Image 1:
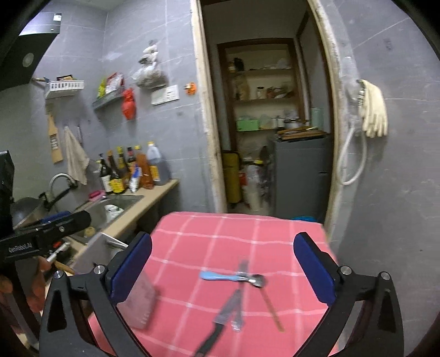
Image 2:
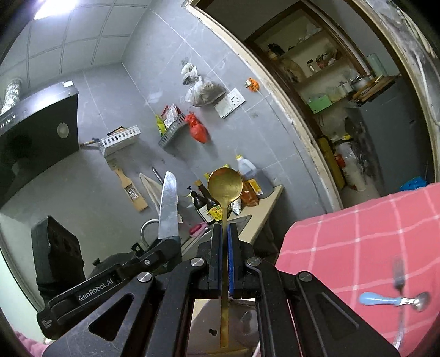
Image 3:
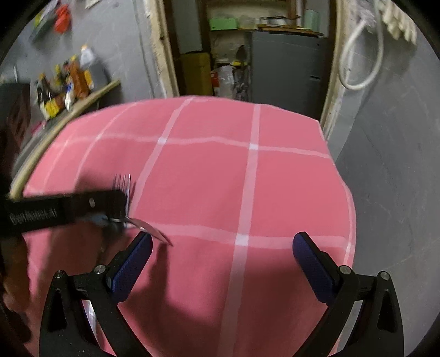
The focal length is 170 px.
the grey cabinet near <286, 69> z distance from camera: 74.5 centimetres
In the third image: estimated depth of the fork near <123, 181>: 15.5 centimetres
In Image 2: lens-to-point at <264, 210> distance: 72.8 centimetres
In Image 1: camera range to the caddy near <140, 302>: 23.3 centimetres
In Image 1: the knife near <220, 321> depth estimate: 23.7 centimetres
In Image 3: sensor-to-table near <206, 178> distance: 15.3 centimetres
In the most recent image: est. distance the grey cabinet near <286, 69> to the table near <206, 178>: 96.7 centimetres
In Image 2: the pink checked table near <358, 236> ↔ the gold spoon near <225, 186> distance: 32.3 centimetres
